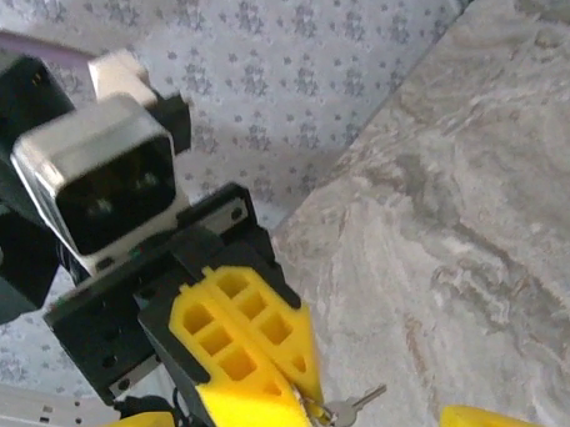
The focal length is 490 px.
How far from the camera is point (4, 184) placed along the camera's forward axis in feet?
0.741

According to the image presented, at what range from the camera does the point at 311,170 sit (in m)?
0.840

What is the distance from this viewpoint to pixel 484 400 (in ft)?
1.303

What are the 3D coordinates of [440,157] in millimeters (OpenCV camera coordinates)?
(196, -69, 612)

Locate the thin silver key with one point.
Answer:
(358, 402)

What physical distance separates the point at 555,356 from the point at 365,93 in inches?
22.14

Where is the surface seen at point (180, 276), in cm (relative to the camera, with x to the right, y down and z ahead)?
(-4.1, 2.5, 19.1)

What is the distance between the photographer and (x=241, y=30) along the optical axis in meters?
0.723

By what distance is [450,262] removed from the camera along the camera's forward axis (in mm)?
506

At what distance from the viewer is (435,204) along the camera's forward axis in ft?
1.875

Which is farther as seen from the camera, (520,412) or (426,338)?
(426,338)

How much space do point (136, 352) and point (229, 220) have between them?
0.231ft

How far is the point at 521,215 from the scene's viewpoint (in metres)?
0.480

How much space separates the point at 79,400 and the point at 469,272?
40.1 cm

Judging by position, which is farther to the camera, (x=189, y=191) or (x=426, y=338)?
(x=189, y=191)

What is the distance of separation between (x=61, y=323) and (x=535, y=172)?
47.7 cm

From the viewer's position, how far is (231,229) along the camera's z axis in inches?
9.03

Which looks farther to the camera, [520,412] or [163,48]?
[163,48]
